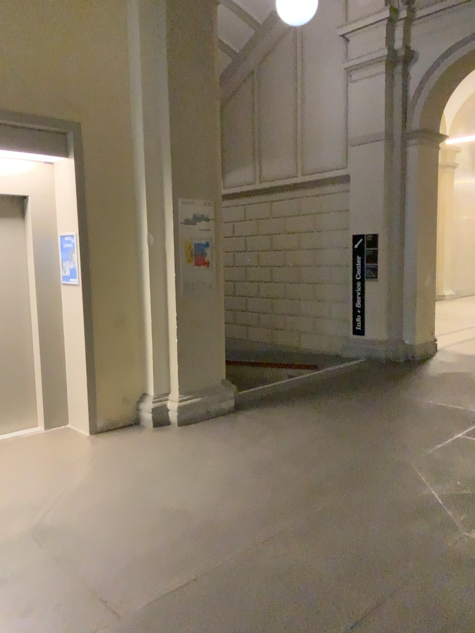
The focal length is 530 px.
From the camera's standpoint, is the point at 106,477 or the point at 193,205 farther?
the point at 193,205

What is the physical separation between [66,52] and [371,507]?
13.7ft

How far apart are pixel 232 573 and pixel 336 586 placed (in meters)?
0.50

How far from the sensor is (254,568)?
262 centimetres

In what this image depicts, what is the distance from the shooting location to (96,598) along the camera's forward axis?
7.90 feet

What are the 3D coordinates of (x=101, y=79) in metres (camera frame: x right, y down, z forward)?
(-1.19, -2.05, 4.59)

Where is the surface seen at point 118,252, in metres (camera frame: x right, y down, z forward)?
(-1.10, -0.57, 4.83)

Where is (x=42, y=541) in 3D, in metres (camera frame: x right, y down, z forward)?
(-1.08, 1.25, 2.91)

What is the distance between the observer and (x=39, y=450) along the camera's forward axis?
4.30m

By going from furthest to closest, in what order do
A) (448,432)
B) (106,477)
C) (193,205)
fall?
(193,205) > (448,432) > (106,477)

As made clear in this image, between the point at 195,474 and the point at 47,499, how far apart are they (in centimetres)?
99

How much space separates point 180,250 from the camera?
4.85 metres

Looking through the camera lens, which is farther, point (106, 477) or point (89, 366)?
point (89, 366)

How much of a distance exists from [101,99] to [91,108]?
15cm

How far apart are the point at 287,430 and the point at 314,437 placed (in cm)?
28

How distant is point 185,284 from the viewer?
193 inches

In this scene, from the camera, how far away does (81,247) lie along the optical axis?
457cm

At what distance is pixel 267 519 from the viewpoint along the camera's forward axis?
3.10 meters

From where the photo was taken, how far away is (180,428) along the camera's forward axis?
4.79 meters

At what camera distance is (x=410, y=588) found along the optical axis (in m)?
2.45

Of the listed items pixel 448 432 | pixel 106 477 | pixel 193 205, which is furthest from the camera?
pixel 193 205

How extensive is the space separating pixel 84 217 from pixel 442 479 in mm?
3475
